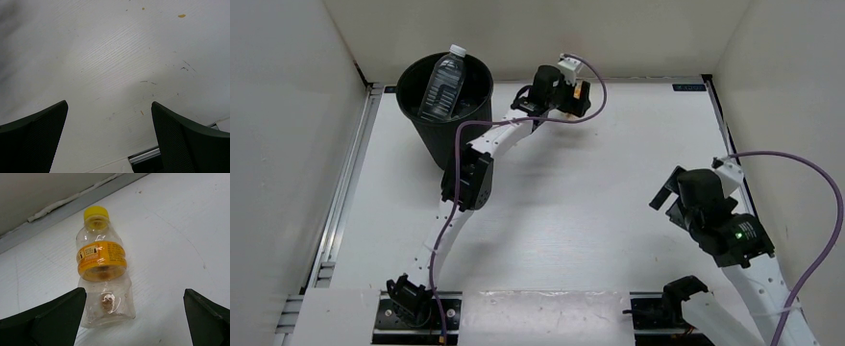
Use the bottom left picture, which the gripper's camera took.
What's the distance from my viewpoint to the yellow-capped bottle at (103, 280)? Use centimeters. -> 21.0 cm
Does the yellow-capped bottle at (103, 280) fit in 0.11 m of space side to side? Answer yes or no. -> yes
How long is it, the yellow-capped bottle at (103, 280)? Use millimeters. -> 150 mm
